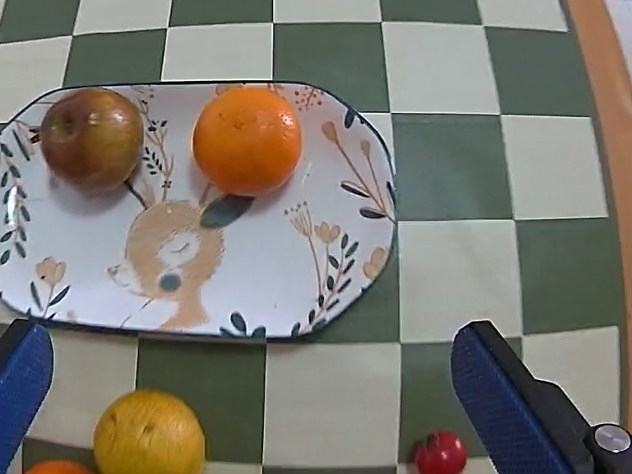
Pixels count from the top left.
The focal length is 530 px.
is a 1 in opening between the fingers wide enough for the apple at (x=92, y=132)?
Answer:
No.
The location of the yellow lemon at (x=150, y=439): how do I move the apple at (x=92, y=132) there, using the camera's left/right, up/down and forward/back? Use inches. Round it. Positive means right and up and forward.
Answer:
2, -6, -2
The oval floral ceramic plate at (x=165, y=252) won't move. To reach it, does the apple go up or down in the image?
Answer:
down
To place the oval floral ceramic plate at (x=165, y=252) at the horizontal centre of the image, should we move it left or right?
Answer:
right
